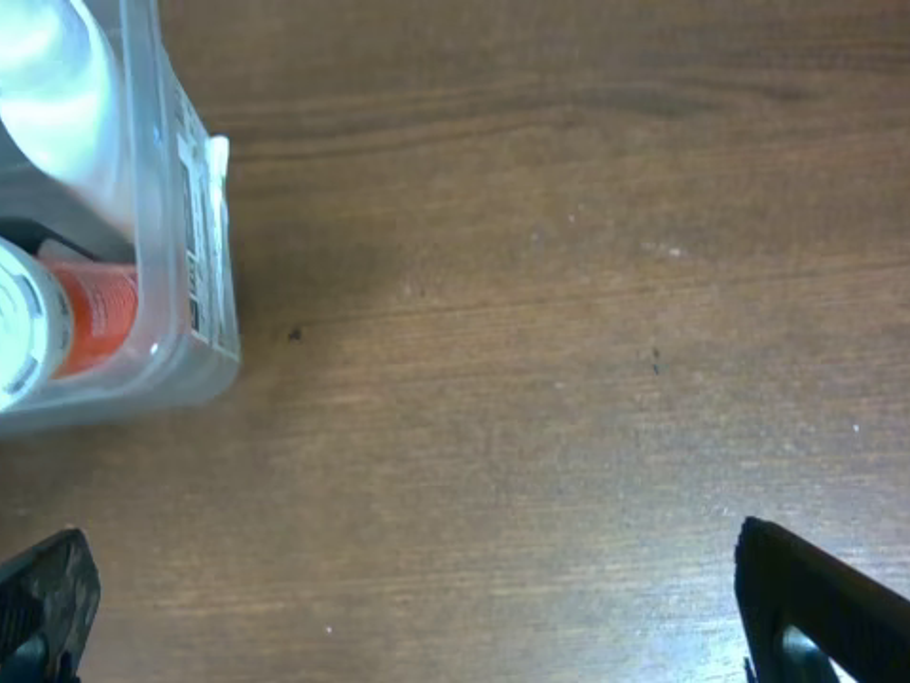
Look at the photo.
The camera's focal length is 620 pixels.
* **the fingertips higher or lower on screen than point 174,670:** higher
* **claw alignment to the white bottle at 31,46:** 0.086 m left; 0.074 m up
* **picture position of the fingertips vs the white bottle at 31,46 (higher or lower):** lower
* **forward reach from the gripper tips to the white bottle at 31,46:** 0.089 m
